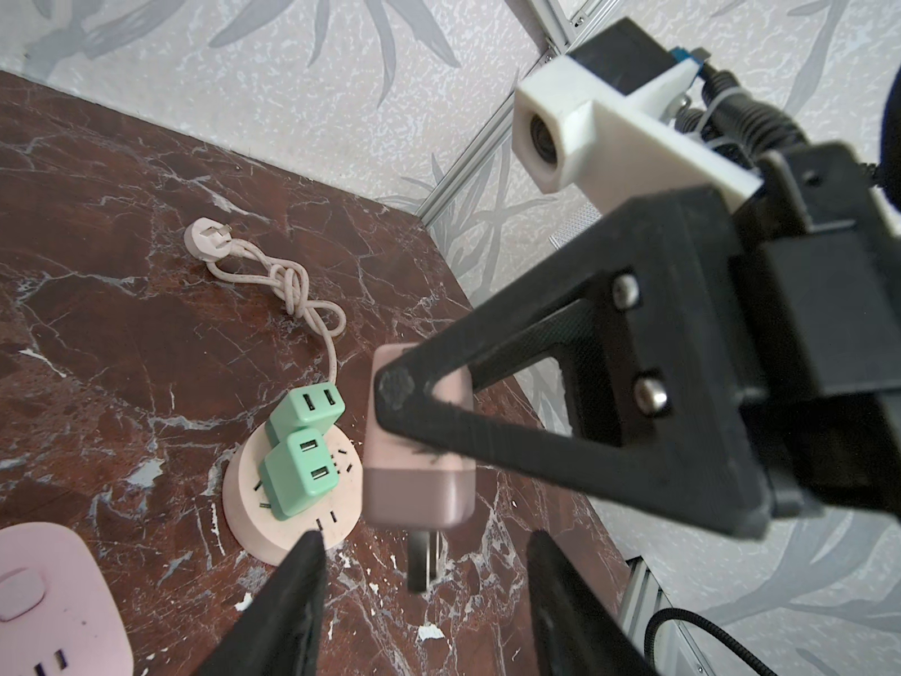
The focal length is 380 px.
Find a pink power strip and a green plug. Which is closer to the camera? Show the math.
Pink power strip: pixel (5, 606), depth ≈ 15.8 cm
Green plug: pixel (298, 472), depth ≈ 23.5 cm
Compare the depths: 15.8 < 23.5
Answer: pink power strip
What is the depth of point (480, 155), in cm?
76.3
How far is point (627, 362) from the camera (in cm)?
8.2
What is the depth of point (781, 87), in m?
0.51
